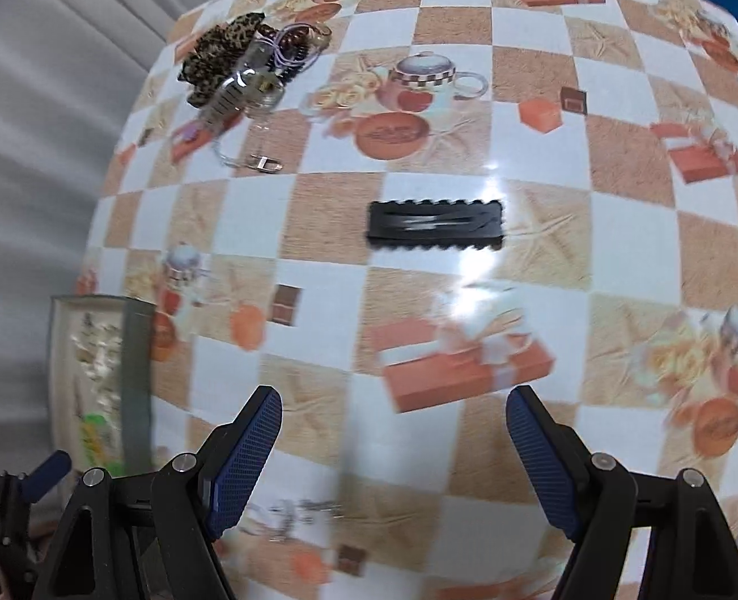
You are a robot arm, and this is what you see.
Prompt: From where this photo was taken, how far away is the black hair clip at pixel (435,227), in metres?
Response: 0.196 metres

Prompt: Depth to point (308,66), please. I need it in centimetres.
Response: 25.7 centimetres

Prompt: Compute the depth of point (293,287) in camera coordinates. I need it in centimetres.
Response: 22.5 centimetres

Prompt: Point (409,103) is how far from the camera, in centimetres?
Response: 22.0 centimetres

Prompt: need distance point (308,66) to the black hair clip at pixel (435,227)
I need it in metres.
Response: 0.201 metres

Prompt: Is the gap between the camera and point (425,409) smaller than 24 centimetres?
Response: yes

